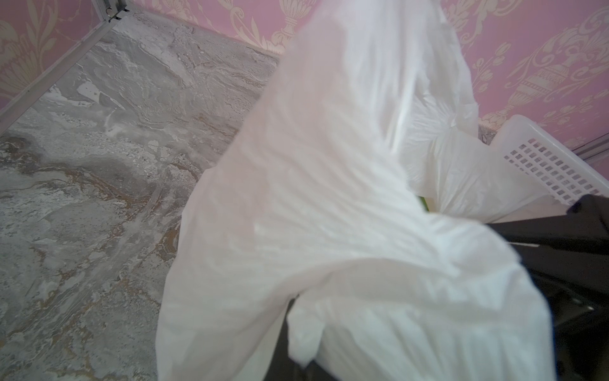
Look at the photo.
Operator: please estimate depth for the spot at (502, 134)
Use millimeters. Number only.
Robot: 346
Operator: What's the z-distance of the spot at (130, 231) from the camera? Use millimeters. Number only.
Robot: 215
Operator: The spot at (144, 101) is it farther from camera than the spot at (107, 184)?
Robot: Yes.
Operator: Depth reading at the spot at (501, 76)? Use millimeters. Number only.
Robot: 468
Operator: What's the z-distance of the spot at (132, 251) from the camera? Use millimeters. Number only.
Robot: 208
